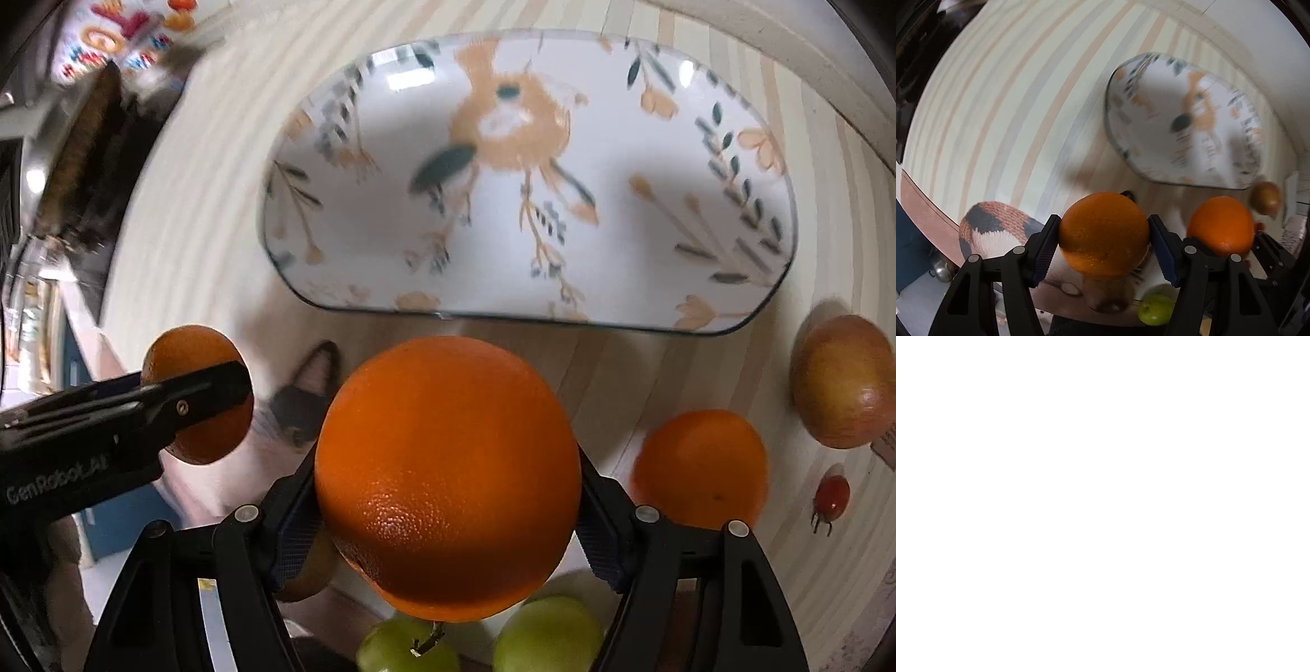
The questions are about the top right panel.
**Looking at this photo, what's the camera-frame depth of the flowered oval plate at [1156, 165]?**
0.182 meters

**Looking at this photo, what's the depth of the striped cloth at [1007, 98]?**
0.177 meters

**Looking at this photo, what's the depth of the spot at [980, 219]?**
0.173 meters

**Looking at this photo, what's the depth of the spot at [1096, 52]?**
0.189 meters

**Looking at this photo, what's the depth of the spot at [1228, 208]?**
0.097 meters

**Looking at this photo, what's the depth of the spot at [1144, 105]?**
0.188 meters

